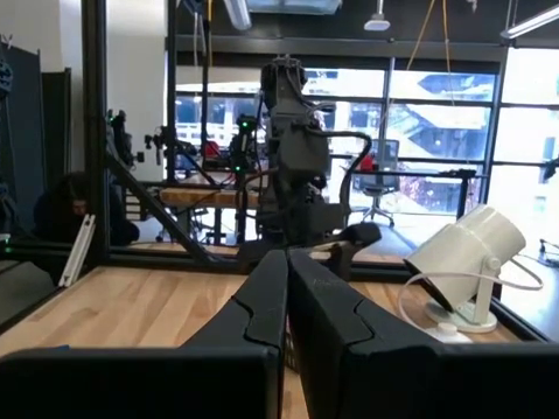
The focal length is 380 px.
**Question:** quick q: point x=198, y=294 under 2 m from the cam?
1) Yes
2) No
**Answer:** 1)

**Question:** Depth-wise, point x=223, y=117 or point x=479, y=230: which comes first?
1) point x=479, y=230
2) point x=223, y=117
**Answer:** 1)

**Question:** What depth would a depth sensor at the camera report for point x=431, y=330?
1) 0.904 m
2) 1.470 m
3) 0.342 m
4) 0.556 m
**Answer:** 4)

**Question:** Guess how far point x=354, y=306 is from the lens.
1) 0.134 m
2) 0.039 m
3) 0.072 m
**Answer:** 3)

